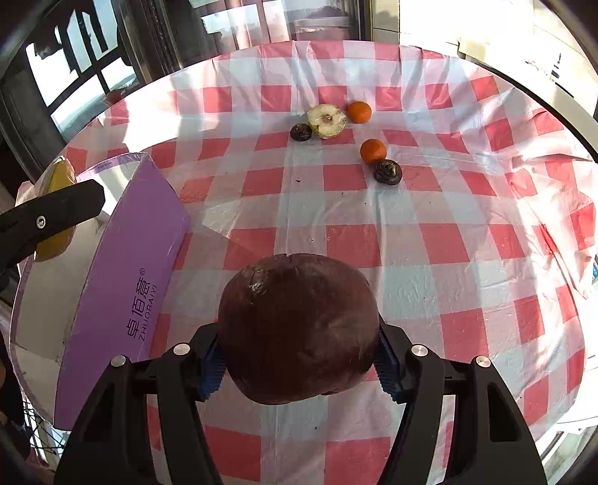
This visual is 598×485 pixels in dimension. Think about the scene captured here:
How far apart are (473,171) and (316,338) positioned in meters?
0.401

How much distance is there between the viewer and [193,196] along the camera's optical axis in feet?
1.065

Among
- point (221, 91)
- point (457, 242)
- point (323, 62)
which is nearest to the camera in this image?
point (457, 242)

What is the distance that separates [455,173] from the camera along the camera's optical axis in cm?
29.5

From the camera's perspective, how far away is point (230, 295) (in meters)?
0.088

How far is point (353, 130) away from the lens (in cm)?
37.1

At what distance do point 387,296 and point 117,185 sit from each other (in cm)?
39.2

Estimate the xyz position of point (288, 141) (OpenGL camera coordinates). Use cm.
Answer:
(-2.1, 18.6, -37.0)

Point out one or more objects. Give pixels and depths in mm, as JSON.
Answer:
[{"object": "dark red fruit", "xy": [297, 328], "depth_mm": 73}]

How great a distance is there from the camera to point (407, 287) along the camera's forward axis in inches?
8.42

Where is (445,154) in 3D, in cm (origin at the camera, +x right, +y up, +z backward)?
(25.3, 16.4, -32.1)

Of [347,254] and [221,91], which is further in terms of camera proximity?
[221,91]

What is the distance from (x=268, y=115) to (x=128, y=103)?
12.14 inches

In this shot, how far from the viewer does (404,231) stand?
0.817ft

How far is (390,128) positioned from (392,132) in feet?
0.054

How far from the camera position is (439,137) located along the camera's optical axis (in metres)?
0.349

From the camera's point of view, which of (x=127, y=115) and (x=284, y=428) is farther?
(x=127, y=115)

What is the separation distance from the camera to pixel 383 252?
23.8 centimetres
